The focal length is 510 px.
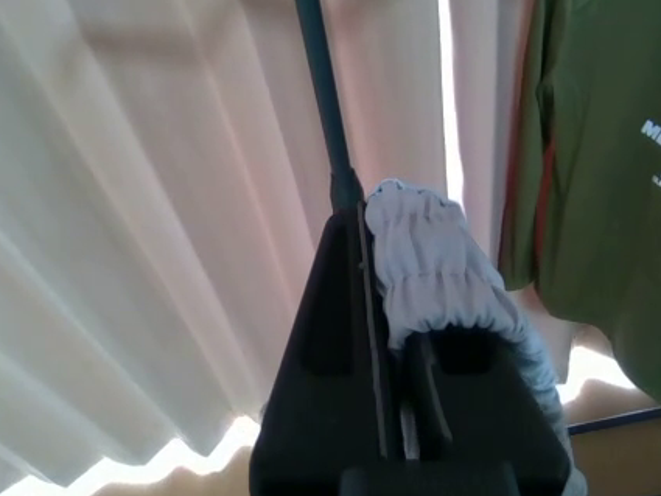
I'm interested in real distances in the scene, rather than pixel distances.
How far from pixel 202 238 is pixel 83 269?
0.696ft

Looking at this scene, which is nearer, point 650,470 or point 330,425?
point 330,425

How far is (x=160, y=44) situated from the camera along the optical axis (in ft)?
1.92

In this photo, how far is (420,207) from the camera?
109 mm

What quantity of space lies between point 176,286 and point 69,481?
0.81m

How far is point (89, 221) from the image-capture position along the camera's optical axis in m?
0.77

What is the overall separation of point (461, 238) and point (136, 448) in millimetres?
1366

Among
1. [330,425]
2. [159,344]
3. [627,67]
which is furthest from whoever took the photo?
[159,344]

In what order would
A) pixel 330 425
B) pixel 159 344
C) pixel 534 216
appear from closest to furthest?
1. pixel 330 425
2. pixel 534 216
3. pixel 159 344

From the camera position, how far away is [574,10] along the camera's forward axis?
0.55 m

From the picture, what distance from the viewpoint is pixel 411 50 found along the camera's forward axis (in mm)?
618

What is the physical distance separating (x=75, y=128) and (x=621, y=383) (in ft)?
4.01

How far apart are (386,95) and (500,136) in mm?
169

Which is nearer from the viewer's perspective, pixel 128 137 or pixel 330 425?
pixel 330 425

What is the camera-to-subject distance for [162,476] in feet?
4.40

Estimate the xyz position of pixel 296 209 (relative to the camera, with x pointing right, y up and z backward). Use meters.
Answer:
(-0.052, 0.058, -0.761)

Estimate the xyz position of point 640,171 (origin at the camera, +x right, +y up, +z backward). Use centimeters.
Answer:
(36.3, 9.0, -58.6)

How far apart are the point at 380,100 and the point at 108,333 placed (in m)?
0.64

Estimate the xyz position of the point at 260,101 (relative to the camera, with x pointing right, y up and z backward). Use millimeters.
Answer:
(-88, 181, -629)

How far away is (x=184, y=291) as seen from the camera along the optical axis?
0.89 metres

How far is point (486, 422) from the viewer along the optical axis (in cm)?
7.4

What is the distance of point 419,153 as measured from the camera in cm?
72.1
